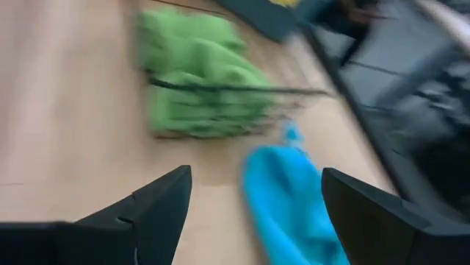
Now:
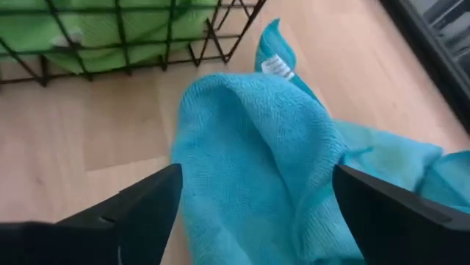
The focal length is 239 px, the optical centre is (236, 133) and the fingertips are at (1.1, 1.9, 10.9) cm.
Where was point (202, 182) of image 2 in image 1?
[261, 198]
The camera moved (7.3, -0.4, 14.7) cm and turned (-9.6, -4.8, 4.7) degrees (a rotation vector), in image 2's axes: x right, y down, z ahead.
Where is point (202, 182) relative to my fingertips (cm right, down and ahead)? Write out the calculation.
In image 1: (261, 198)
Lens distortion: small
With the camera's turn undone = (261, 198) rotated by (9.6, 4.8, -4.7) degrees = (284, 154)
Disparity in x = 284 - 202 = 82 px
Pixels from centre = 284 - 236 = 48 px
Depth = (focal length * move right - pixels from centre * move ahead) / disparity = (239 * 7.3 - 48 * 14.7) / 82 = (1744.7 - 705.6) / 82 = 1039.1 / 82 = 12.7 cm
Right of the camera = (x - centre x) * depth / focal length = (202 - 236) * 12.7 / 239 = -1.8 cm
Down from the camera = (y - centre y) * depth / focal length = (182 - 133) * 12.7 / 239 = 2.6 cm
From the fingertips = (right, down, depth) - fingertips = (-1.8, 2.6, 12.7) - (1.1, 1.9, 10.9) = (-2.9, 0.7, 1.8) cm
Between the fingers? maybe
